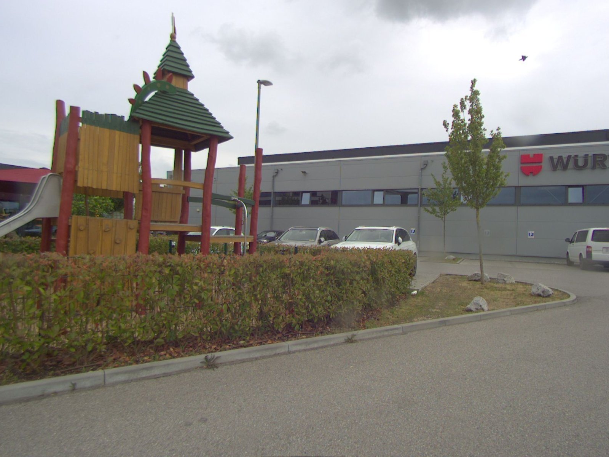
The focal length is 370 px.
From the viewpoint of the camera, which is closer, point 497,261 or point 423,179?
point 497,261

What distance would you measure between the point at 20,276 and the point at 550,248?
26.1 meters

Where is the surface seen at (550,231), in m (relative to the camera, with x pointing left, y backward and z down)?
(-15.05, -22.86, 0.20)

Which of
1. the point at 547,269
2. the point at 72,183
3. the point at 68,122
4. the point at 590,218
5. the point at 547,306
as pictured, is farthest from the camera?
the point at 590,218

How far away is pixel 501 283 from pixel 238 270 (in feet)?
28.9

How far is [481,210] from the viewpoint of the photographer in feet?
80.4

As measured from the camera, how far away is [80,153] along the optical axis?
6176 mm

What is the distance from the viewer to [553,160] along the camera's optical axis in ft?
74.7

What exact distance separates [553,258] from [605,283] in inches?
483

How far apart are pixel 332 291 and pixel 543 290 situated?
650 centimetres

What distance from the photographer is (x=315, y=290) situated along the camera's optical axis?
17.5 feet

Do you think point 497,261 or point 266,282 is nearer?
point 266,282

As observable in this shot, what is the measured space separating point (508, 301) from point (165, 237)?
10.4 metres

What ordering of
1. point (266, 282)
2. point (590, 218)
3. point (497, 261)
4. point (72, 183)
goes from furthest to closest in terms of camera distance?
point (590, 218) → point (497, 261) → point (72, 183) → point (266, 282)

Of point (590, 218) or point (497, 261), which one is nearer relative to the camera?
point (497, 261)

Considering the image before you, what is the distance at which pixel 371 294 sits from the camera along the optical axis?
21.7 feet

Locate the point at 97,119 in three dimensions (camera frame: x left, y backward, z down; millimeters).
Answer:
(3472, -6292, -1762)

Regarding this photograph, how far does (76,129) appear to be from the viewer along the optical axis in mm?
7252

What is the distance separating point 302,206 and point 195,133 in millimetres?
22279

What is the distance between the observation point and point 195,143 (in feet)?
28.1

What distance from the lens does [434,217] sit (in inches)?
1015

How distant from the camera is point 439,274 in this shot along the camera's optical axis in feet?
43.1

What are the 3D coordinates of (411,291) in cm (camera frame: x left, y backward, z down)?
(-262, -921, 149)
